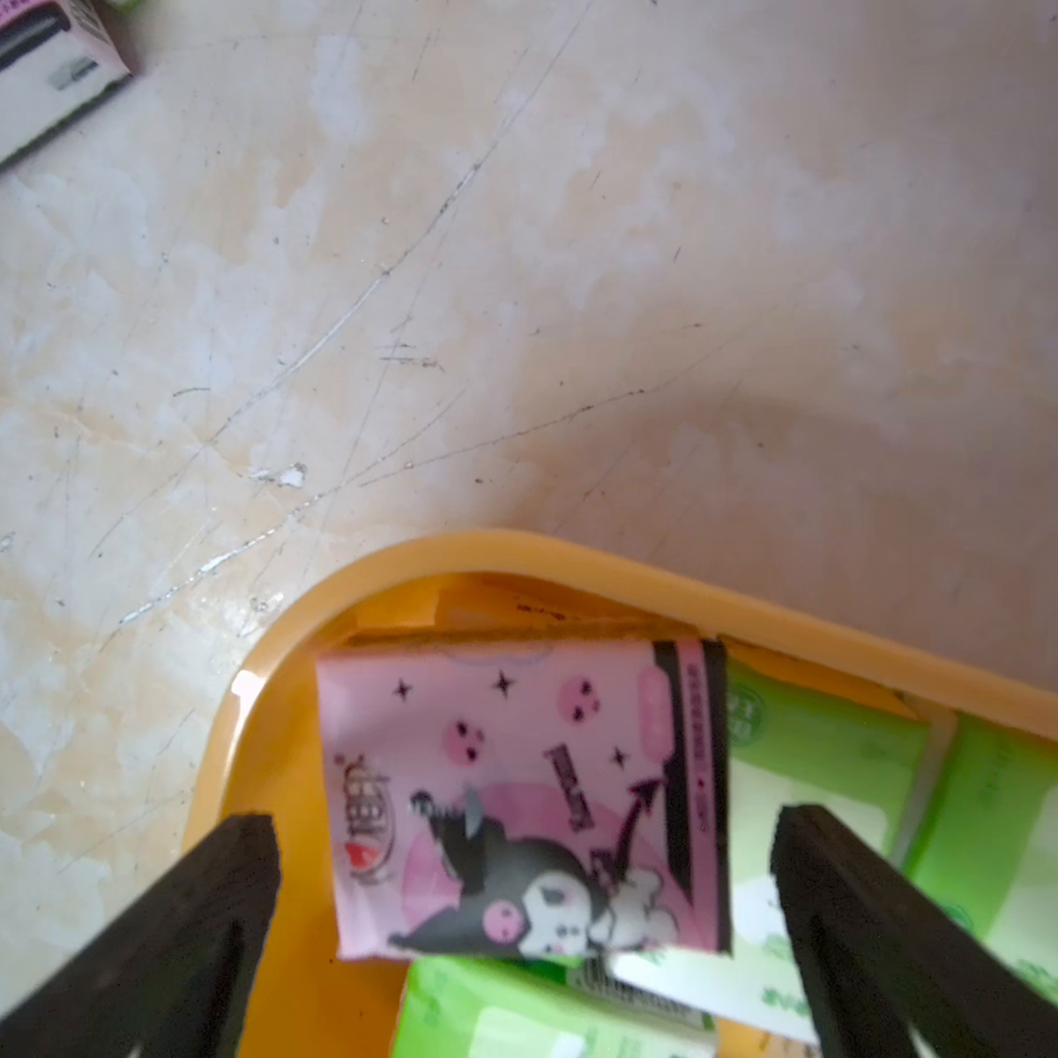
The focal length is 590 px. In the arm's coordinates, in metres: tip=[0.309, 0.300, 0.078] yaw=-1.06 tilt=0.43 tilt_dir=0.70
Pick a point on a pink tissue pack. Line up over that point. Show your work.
Pink tissue pack: at (526, 791)
Where the gripper would land: (521, 839)
Offset right in the picture: about 0.001 m
Offset up in the picture: about 0.008 m
Picture right, in the arm's axes = (cos(yaw), sin(yaw)) = (cos(-1.06), sin(-1.06)) = (0.489, -0.872)
Picture up, in the arm's axes = (-sin(yaw), cos(yaw)) = (0.872, 0.489)
Move = offset right * picture right + offset up * picture up = 0.001 * (0.489, -0.872) + 0.008 * (0.872, 0.489) = (0.007, 0.003) m
New position = tip + move = (0.309, 0.300) + (0.007, 0.003) = (0.316, 0.303) m
Distance to move = sqrt(0.007^2 + 0.003^2) = 0.008 m
Already lined up (within 0.02 m)? 0.008 < 0.02, so yes
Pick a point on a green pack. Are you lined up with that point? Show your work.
Green pack: at (480, 1008)
Where the gripper would land: (521, 839)
Offset right in the picture: about -0.011 m
Offset up in the picture: about -0.054 m
Picture right, in the arm's axes = (cos(yaw), sin(yaw)) = (cos(-1.06), sin(-1.06)) = (0.489, -0.872)
Picture up, in the arm's axes = (-sin(yaw), cos(yaw)) = (0.872, 0.489)
Move = offset right * picture right + offset up * picture up = -0.011 * (0.489, -0.872) + (-0.054) * (0.872, 0.489) = (-0.052, -0.017) m
New position = tip + move = (0.309, 0.300) + (-0.052, -0.017) = (0.257, 0.283) m
Distance to move = sqrt((-0.052)^2 + (-0.017)^2) = 0.055 m
Lined up (within 0.02 m)? 0.055 >= 0.02, so no
